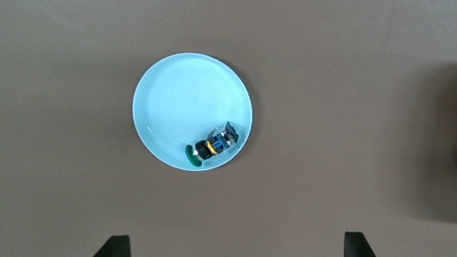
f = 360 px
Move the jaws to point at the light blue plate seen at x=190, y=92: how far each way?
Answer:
Just 10 centimetres to the left and 4 centimetres up.
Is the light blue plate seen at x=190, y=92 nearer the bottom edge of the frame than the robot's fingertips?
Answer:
No.
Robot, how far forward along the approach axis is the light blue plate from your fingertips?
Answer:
Approximately 40 centimetres.
